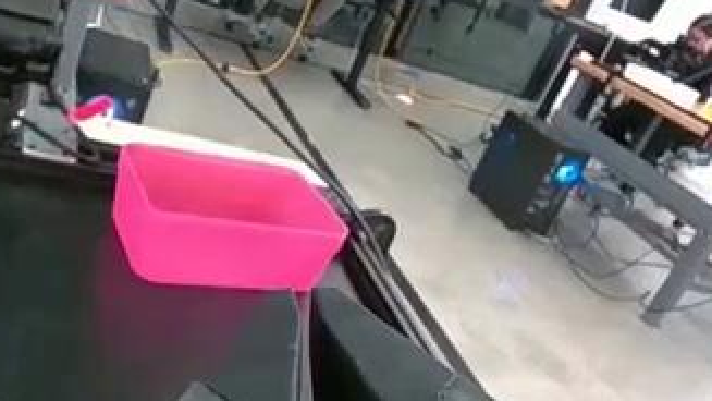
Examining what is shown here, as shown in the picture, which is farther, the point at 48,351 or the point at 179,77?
the point at 179,77

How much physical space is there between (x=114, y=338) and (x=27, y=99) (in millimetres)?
278

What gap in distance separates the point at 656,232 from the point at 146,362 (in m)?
3.381

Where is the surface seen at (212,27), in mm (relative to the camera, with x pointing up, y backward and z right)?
(1091, -4417, -911)

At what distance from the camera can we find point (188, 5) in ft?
14.327

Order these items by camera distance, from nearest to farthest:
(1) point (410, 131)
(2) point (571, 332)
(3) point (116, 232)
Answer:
(3) point (116, 232) < (2) point (571, 332) < (1) point (410, 131)

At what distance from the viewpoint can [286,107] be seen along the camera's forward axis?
3.645 m

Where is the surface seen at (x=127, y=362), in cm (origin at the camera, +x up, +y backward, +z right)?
(-10.8, -45.7, -15.2)

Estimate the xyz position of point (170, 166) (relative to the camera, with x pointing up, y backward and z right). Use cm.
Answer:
(3.0, -62.2, -16.6)

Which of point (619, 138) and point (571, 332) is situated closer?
point (571, 332)

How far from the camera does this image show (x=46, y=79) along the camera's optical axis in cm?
61.9

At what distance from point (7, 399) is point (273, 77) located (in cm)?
409.8

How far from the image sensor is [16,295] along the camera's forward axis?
18.43 inches

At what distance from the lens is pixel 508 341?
2560 millimetres

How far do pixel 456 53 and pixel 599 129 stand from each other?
1736 millimetres

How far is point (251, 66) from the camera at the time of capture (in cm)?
426.5

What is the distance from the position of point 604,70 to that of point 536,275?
108.7 cm

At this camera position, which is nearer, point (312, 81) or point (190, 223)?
point (190, 223)

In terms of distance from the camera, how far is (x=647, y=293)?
3.471 m

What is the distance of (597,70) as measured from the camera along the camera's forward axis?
11.768ft

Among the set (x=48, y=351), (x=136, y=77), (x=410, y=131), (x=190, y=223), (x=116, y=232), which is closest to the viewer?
(x=48, y=351)

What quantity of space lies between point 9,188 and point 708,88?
11.725 ft

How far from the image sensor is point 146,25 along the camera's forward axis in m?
3.894
